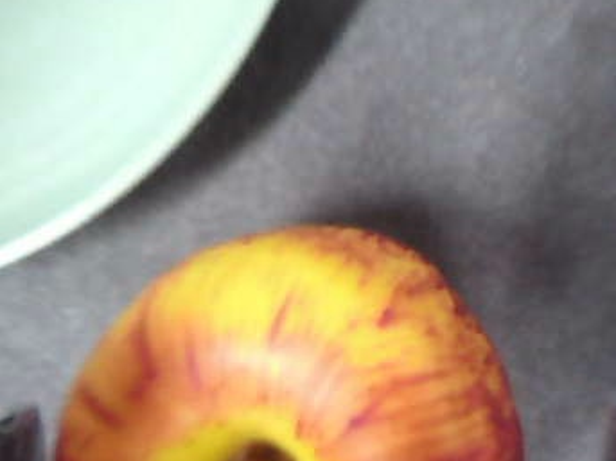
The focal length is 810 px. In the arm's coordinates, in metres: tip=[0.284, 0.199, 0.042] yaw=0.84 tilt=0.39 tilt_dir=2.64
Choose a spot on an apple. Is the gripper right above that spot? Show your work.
Apple: at (288, 456)
Going straight down, the gripper lands at: (327, 429)
Gap right in the image ≈ -0.004 m
Gap up in the image ≈ -0.001 m
Image right, in the arm's axes = (cos(yaw), sin(yaw)) = (cos(0.84), sin(0.84)) = (0.667, 0.745)
Image up, in the arm's axes = (-sin(yaw), cos(yaw)) = (-0.745, 0.667)
Move = gap right × image right + gap up × image up = -0.004 × (0.667, 0.745) + (-0.001) × (-0.745, 0.667) = (-0.002, -0.004) m
Goal = tip + move = (0.284, 0.199) + (-0.002, -0.004) = (0.282, 0.195) m
Length of the move = √((-0.002)² + (-0.004)²) = 0.004 m
Lined up (within 0.02 m)? 0.004 < 0.02, so yes
